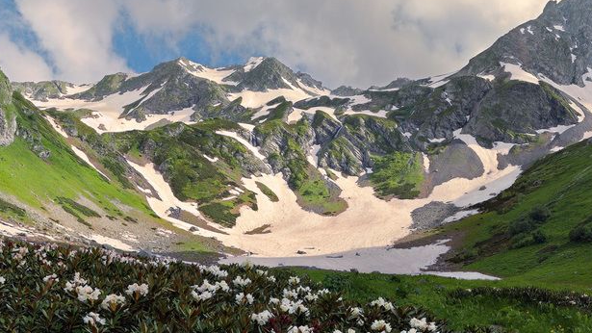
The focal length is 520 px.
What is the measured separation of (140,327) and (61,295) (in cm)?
227

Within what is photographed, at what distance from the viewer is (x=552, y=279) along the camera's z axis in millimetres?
69068

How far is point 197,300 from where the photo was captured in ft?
31.8

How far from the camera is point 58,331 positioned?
777cm

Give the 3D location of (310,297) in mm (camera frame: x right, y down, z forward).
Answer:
(215, 2924, 11629)

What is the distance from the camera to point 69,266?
40.8ft

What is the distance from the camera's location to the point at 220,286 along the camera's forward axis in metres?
11.0

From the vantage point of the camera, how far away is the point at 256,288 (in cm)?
1235

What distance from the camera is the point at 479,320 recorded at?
18652 mm

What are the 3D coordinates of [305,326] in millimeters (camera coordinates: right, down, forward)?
(91, 2577, 8362)

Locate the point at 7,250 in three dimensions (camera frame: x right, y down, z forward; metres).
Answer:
(-8.13, 2.33, 13.00)

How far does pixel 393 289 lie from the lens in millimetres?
23322

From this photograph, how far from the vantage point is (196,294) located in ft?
32.9
